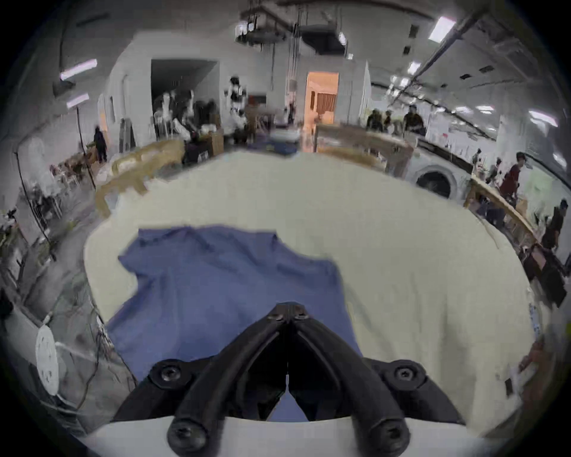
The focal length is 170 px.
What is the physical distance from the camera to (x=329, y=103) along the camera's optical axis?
4.856 metres

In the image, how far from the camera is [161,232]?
1.056ft

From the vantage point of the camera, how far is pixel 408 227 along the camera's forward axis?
422 millimetres

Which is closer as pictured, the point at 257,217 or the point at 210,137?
the point at 257,217

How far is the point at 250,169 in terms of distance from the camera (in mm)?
622

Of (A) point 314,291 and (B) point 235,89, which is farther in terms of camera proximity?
(B) point 235,89

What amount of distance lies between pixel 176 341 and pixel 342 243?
0.352 m

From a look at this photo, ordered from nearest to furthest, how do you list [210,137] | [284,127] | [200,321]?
[200,321], [210,137], [284,127]

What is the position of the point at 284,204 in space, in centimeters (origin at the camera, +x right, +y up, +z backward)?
(-0.3, 6.4, -44.1)

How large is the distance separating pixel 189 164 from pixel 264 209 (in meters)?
2.378

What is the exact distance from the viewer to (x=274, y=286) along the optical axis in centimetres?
25.9

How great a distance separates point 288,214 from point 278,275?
17.4cm

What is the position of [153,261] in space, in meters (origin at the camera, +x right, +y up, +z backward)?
(-0.261, -0.065, -0.263)

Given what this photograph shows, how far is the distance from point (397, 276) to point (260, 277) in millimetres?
270

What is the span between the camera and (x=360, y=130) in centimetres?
117.6

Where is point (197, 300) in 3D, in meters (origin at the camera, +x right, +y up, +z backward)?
(-0.135, -0.110, -0.222)

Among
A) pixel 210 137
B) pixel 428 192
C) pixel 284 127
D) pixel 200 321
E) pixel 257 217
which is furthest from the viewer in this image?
pixel 284 127

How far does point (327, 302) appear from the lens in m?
0.244

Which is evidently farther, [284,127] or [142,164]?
[284,127]

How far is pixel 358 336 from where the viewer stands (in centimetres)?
20.2

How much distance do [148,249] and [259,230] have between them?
0.828ft

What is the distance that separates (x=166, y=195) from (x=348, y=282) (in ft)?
1.850

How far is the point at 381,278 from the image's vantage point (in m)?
0.282
